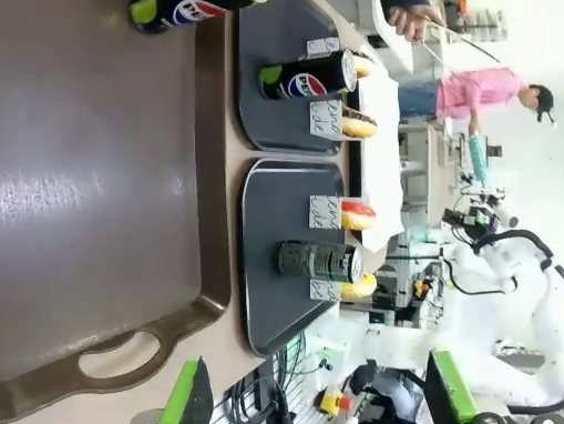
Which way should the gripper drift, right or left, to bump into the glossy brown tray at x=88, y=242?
left
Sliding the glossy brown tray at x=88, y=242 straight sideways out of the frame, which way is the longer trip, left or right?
right
